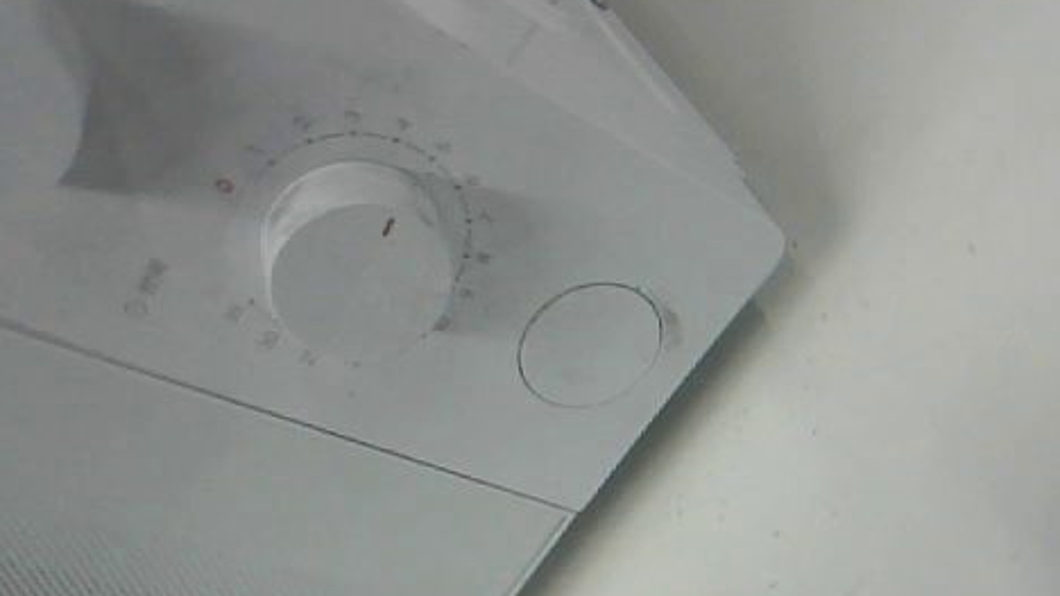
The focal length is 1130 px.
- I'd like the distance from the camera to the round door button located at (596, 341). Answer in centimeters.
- 26.5 cm.
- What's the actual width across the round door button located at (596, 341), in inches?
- 1.4 in.
